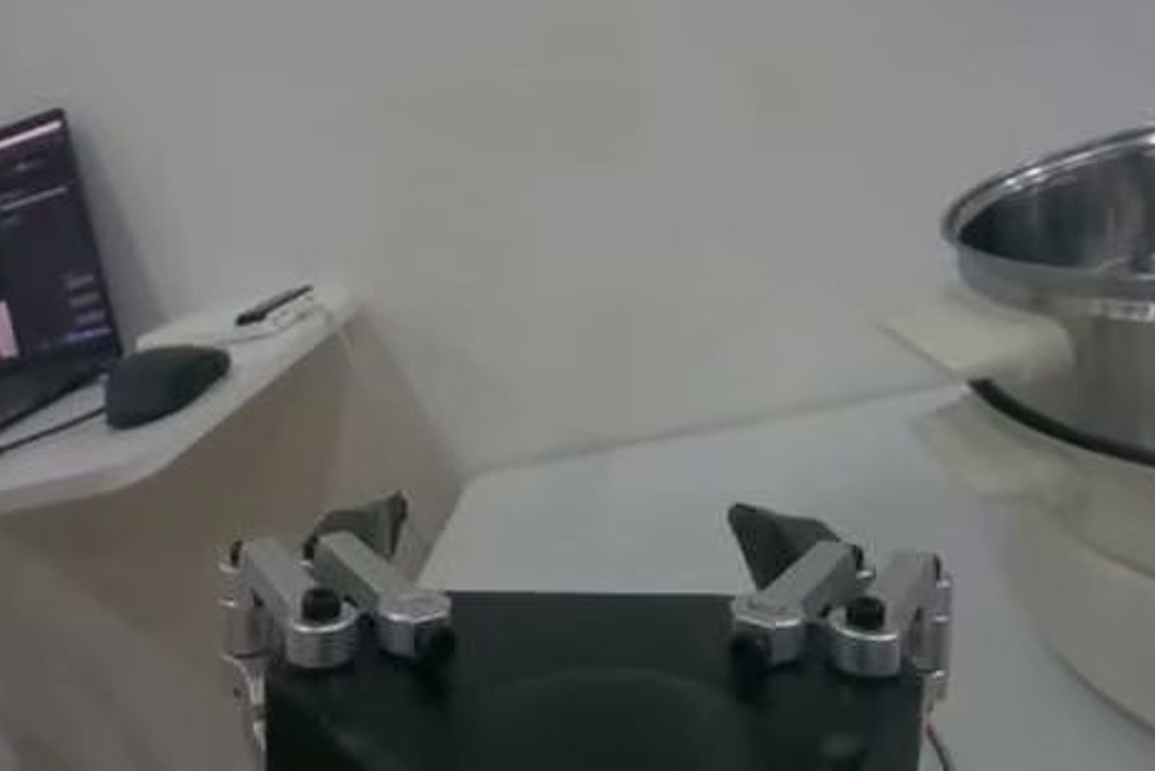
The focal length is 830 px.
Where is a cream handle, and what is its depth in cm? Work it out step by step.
Pixel: (983, 340)
Edge pixels: (903, 313), (1062, 368)
Apparent size = sqrt((1062 - 903)**2 + (368 - 313)**2) = 168 px
True size ~ 7.4 cm
Distance = focal length * true size / apparent size = 830 * 7.4 / 168 = 36.6 cm
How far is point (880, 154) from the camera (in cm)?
68.3
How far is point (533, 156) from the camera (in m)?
0.739
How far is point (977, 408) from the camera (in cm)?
38.9
